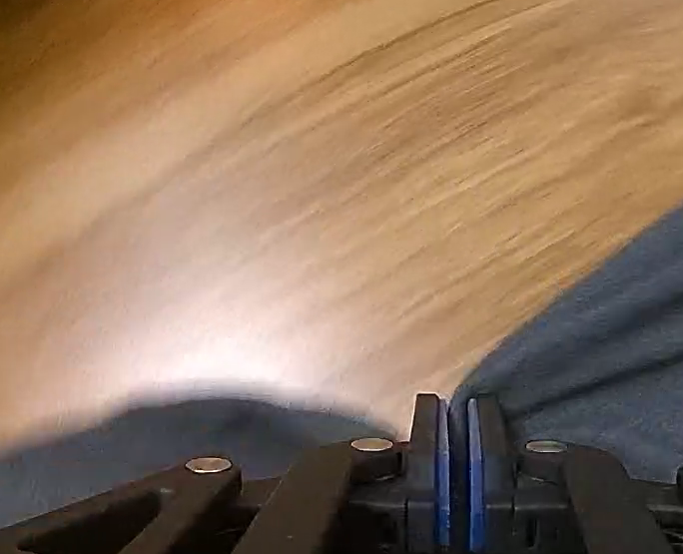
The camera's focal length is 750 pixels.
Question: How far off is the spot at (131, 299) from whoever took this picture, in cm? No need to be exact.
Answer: 24 cm

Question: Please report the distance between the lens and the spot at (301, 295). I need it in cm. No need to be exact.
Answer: 23 cm

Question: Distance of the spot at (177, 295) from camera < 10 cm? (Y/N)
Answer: N

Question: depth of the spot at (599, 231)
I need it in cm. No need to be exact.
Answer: 23 cm

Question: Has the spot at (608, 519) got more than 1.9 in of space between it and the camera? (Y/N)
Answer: Y

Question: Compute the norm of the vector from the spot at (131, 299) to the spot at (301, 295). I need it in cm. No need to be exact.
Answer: 6 cm

